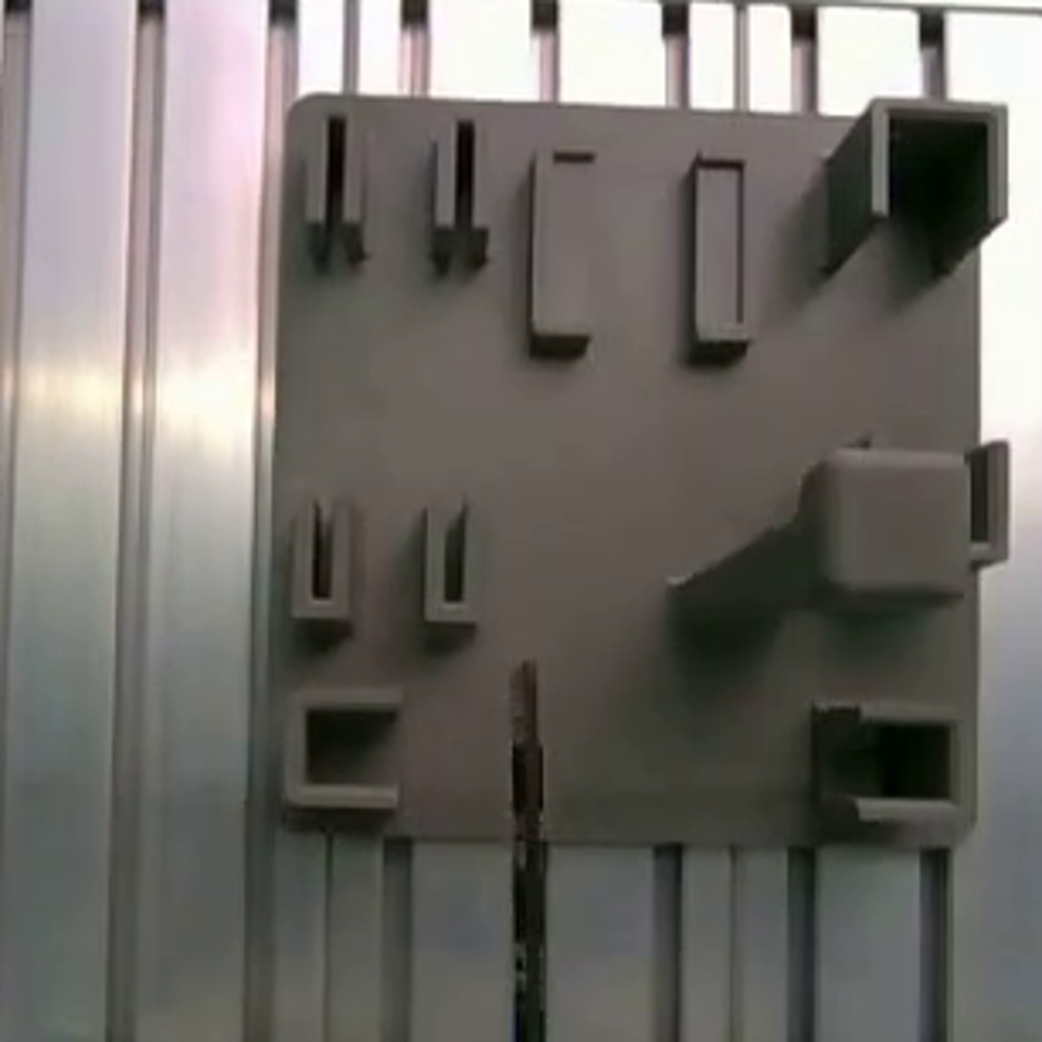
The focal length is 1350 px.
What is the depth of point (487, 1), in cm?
40.3
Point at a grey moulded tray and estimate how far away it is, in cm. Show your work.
Position in the image: (626, 371)
Opposite edges: (276, 471), (1003, 475)
Size in the image = √((1003 − 276)² + (475 − 471)²) = 727 px
Actual size ≈ 20.1 cm
Distance = focal length × actual size ÷ size in the image = 1350 × 20.1 ÷ 727 = 37.3 cm
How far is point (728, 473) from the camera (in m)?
0.392
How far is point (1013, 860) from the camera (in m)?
0.397
